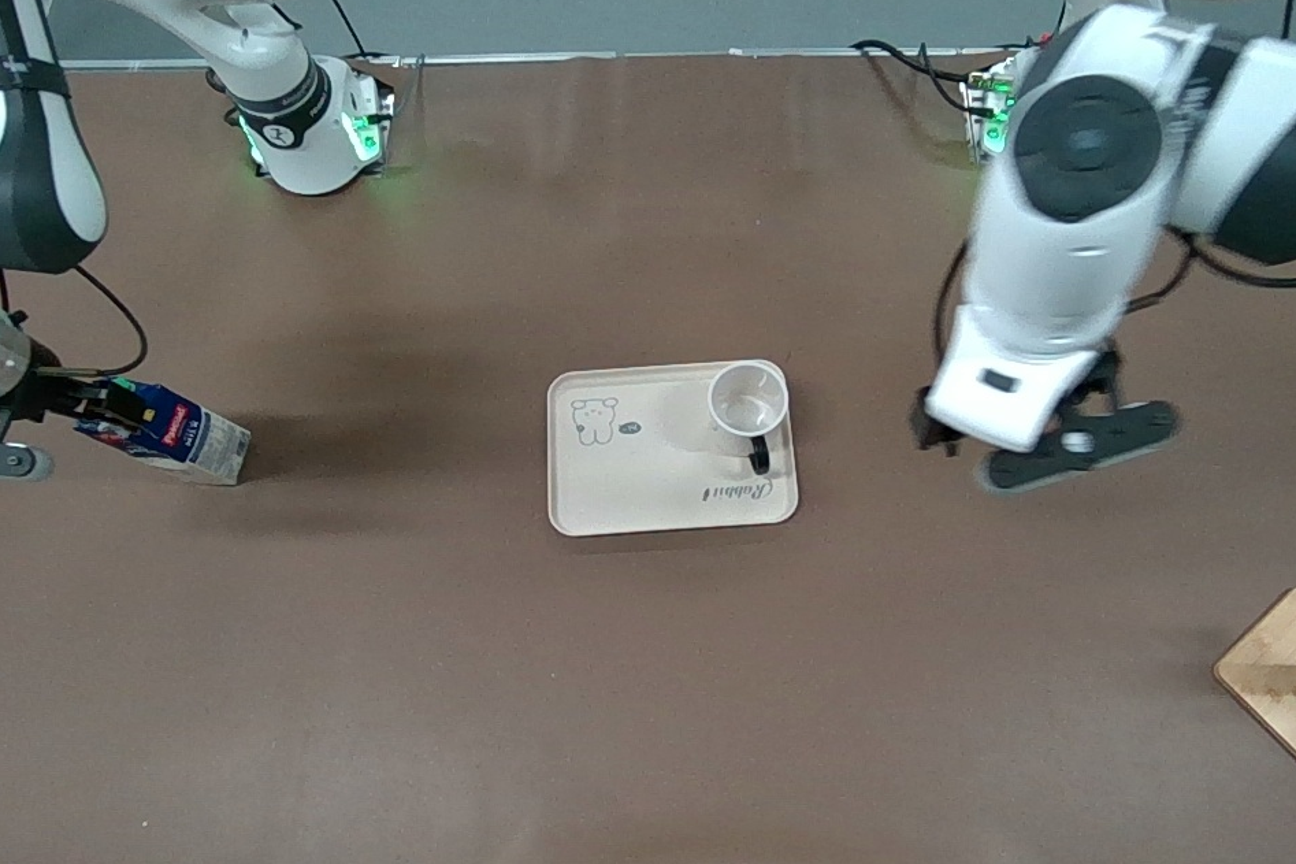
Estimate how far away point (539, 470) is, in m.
1.13
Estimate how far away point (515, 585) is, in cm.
108.2
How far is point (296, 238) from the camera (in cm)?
125.7
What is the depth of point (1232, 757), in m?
1.00
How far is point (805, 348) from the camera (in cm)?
118.4
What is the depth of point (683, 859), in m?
0.95
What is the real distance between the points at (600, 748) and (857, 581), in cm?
35.5
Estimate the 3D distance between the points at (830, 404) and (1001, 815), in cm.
51.3
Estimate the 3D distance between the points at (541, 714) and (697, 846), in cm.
22.5
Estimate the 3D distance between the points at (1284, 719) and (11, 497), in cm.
153.2
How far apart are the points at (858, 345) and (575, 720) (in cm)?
59.3
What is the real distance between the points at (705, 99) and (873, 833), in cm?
101.1
